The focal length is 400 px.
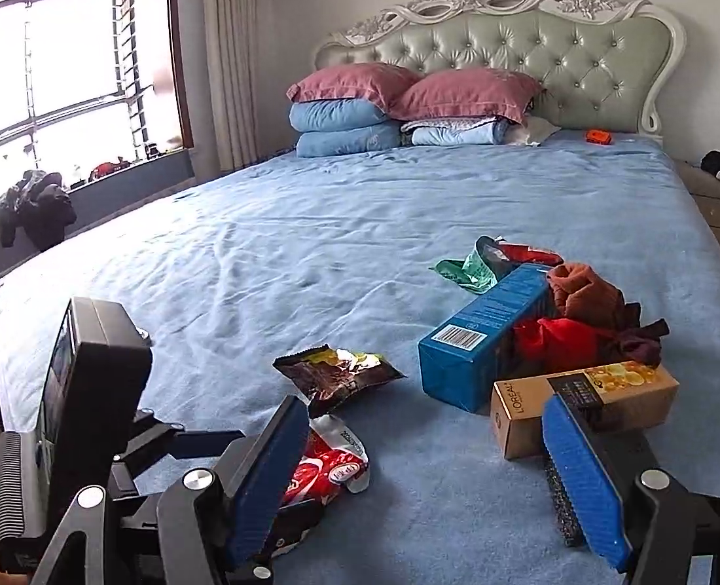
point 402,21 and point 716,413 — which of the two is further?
point 402,21

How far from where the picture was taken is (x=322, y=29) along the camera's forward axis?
7.363 ft

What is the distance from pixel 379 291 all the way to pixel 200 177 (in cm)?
220.2

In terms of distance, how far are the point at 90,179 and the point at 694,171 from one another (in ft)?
10.829

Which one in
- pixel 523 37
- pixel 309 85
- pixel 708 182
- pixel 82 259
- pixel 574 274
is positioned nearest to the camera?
pixel 574 274

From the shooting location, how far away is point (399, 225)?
68.7cm

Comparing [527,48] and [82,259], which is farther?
[527,48]

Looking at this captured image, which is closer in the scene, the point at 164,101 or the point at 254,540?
the point at 254,540

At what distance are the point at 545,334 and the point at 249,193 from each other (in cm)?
116.7

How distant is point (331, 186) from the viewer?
1.090 m

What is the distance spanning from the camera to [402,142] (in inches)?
69.34

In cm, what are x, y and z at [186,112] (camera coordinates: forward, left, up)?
(212.1, 109.0, 107.6)

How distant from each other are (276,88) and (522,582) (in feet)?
9.614

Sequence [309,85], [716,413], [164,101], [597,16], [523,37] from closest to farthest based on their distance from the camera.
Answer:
[716,413], [597,16], [523,37], [309,85], [164,101]

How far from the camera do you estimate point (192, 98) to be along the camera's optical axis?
210.6 centimetres

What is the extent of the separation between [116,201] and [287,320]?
1977 millimetres

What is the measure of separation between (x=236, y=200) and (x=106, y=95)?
7.249ft

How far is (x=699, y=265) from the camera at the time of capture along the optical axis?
399 millimetres

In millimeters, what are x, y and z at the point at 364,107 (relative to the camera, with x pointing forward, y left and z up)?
(1701, 3, 837)

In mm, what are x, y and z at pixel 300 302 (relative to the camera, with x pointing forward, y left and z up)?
(475, 71, -12)

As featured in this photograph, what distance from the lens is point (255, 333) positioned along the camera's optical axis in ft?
1.396

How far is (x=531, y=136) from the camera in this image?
1429 millimetres

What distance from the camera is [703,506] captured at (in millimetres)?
55
